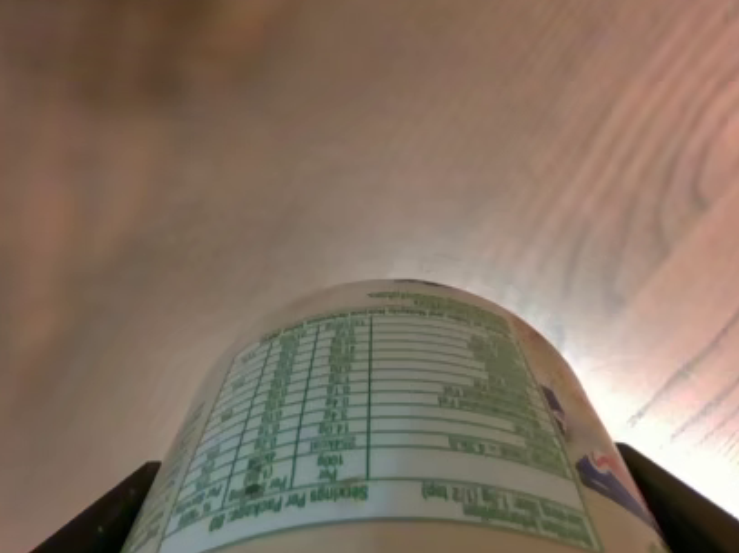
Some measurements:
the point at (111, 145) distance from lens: 19.1 centimetres
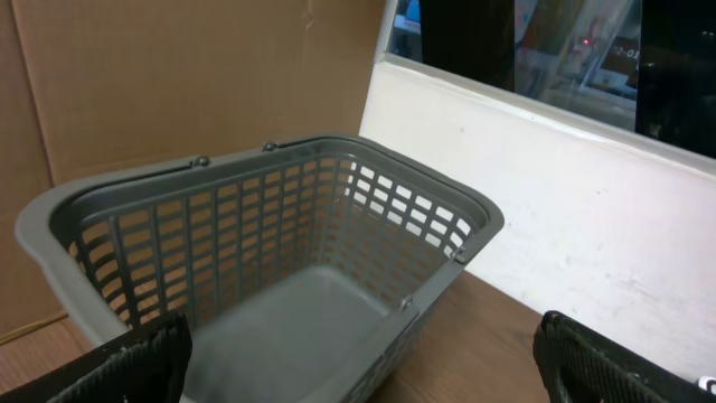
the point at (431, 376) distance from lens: 55.3 centimetres
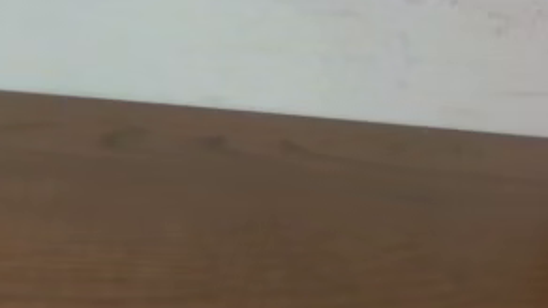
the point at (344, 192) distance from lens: 49.0 centimetres
